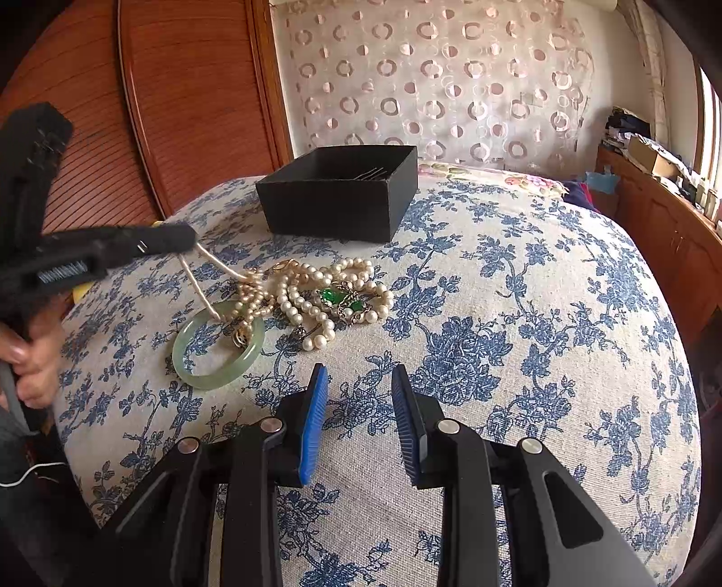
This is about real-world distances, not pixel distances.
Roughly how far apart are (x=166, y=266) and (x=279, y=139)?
130.0 centimetres

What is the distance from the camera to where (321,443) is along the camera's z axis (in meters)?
0.119

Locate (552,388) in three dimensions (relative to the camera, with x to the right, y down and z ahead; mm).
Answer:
(105, 46, 120)

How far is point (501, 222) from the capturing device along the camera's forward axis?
243mm

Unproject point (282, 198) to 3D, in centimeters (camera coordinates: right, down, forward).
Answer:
(-7.0, -9.5, 23.0)

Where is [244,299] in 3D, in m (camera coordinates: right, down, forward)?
(-0.083, -0.004, 0.188)

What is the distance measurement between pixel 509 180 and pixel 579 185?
0.417 meters

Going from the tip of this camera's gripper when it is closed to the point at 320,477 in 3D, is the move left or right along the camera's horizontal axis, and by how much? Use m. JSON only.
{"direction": "left", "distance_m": 0.019}

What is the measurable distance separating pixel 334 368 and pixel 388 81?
2147 mm

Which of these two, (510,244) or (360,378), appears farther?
(510,244)

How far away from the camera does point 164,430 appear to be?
0.403 feet

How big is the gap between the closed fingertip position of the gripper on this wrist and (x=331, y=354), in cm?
3.3

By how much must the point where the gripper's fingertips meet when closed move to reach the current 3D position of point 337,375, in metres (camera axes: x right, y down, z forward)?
(-0.013, 0.002, 0.016)

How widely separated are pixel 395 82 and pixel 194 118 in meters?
1.464

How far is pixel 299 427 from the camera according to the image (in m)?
0.077

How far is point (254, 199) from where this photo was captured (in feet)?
1.170

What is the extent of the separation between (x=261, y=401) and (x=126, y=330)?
0.573 feet

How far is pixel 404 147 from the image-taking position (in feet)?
0.885

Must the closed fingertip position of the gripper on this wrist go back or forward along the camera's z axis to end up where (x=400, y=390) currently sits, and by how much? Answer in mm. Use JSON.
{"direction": "back", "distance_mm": 29}

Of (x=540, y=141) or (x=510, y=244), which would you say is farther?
(x=540, y=141)

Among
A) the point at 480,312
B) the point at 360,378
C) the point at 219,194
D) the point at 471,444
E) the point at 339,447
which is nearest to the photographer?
the point at 471,444

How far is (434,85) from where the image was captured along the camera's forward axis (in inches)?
56.61

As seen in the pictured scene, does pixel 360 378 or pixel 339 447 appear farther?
pixel 360 378

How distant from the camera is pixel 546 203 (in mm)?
273

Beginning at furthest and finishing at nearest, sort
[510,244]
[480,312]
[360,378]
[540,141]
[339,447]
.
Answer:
[540,141]
[510,244]
[480,312]
[360,378]
[339,447]

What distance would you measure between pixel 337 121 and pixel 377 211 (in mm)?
2166

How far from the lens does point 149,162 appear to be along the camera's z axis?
2.091 feet
